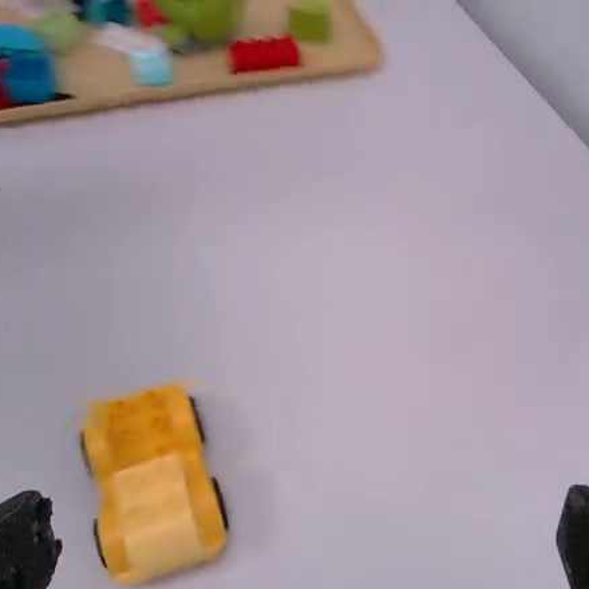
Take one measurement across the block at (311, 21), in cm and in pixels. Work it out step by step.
Physical size ~ 3.9 cm
Opposite edges: (289, 21), (331, 21)
Size in pixels = 331 - 289 = 42 px
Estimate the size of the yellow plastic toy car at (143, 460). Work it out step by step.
Physical size ~ 9.2 cm
Opposite edges: (127, 398), (172, 571)
Size in pixels = sqrt((172 - 127)**2 + (571 - 398)**2) = 179 px
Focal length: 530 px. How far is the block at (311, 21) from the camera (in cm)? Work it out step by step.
Distance from the camera = focal length * physical size / size in pixels = 530 * 3.9 / 42 = 49.2 cm
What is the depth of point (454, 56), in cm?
52.2
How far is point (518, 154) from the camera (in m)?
0.449
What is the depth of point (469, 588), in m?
0.265
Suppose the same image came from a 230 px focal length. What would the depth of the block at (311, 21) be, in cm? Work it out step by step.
Distance from the camera = focal length * physical size / size in pixels = 230 * 3.9 / 42 = 21.4 cm
